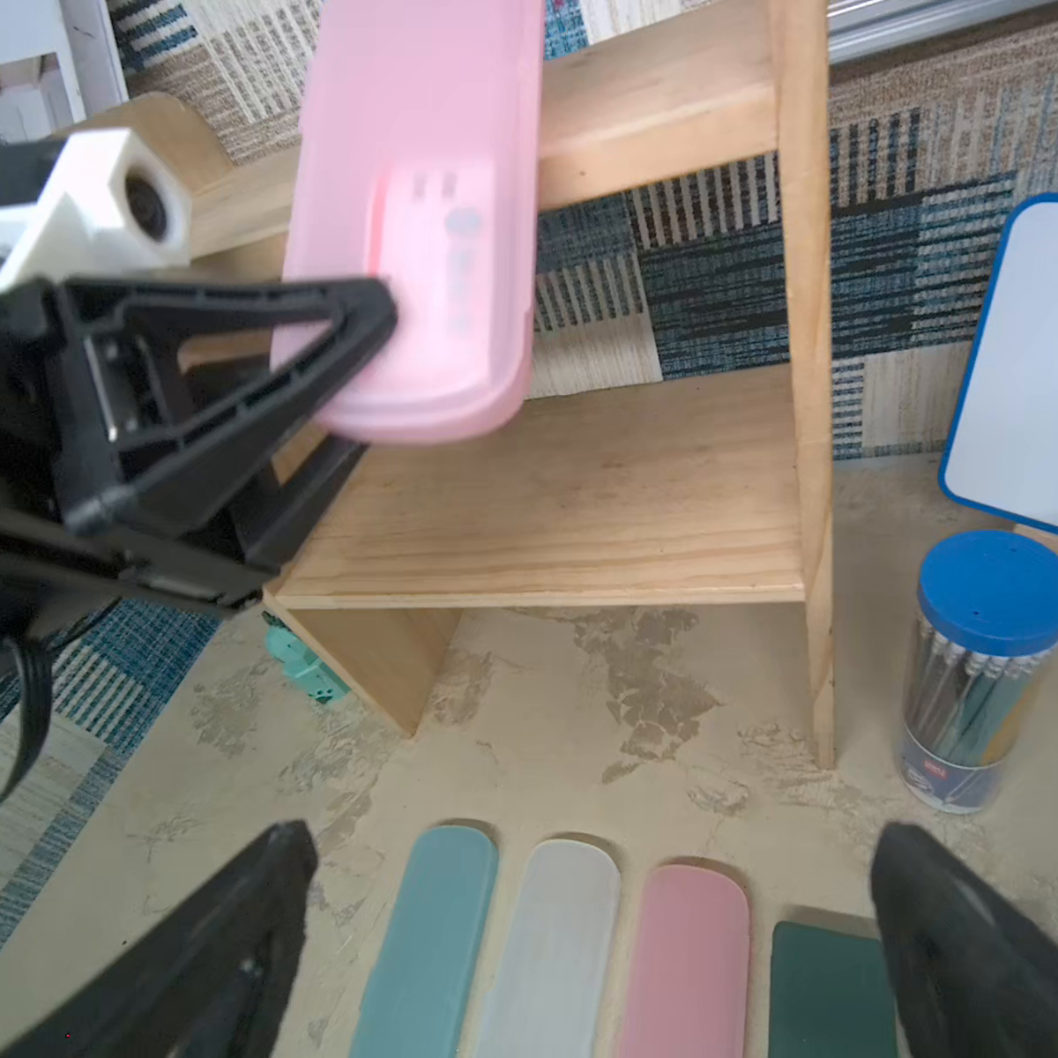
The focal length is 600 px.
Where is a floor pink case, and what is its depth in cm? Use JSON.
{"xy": [421, 108], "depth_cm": 19.5}
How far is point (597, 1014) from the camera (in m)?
0.40
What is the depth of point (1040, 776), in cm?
41.9
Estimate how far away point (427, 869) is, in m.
0.49
